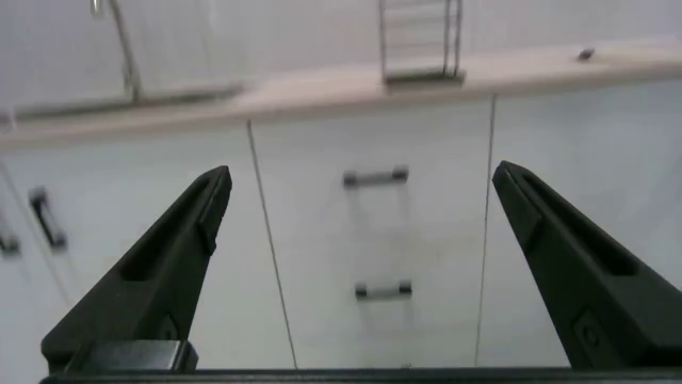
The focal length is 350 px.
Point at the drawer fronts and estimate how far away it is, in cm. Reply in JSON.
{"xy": [372, 245], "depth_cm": 61.4}
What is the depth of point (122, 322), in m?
0.07
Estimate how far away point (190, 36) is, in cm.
101.0
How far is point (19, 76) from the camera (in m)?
1.02
